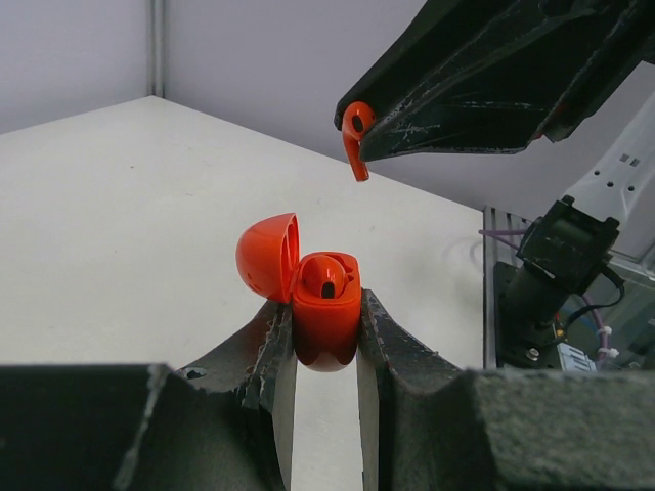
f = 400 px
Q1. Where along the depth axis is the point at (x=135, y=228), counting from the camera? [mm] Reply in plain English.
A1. Looking through the camera, the point at (x=135, y=228) is about 463 millimeters away.

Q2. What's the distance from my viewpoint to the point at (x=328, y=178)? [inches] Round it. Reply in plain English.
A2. Measured from the camera, the point at (x=328, y=178) is 27 inches away.

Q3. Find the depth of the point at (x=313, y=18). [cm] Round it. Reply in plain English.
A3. Measured from the camera, the point at (x=313, y=18) is 70 centimeters away.

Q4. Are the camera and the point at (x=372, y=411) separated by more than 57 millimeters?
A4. yes

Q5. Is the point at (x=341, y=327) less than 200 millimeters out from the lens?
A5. yes

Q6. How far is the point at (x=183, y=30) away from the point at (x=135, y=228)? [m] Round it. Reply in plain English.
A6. The distance from the point at (x=183, y=30) to the point at (x=135, y=228) is 0.52 meters.

